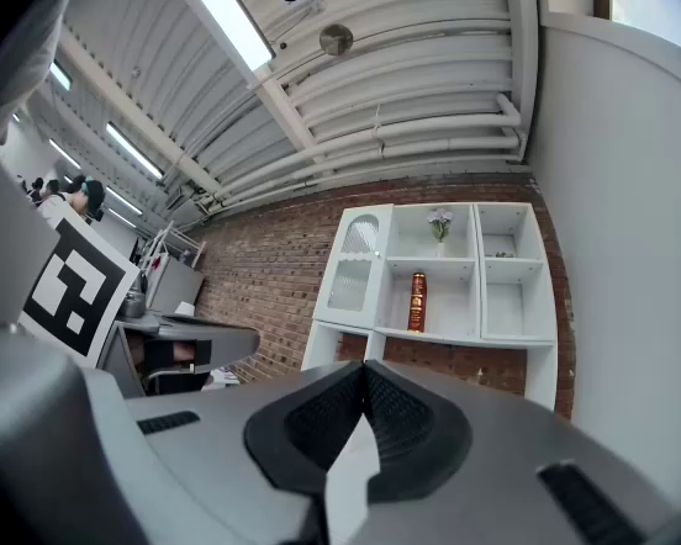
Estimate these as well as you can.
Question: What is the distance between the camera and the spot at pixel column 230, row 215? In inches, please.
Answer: From where the picture was taken, the spot at pixel column 230, row 215 is about 113.9 in away.

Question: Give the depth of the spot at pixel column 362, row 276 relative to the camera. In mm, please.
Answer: The distance between the lens and the spot at pixel column 362, row 276 is 836 mm.

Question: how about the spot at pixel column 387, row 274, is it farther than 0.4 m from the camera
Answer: Yes.

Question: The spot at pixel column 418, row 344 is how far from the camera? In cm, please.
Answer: From the viewpoint of this photo, the spot at pixel column 418, row 344 is 87.6 cm away.

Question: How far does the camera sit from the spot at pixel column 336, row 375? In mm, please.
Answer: In camera coordinates, the spot at pixel column 336, row 375 has a depth of 89 mm.

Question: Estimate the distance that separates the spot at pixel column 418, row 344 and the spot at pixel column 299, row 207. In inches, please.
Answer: A string stretched from the spot at pixel column 418, row 344 to the spot at pixel column 299, row 207 would measure 68.4 in.

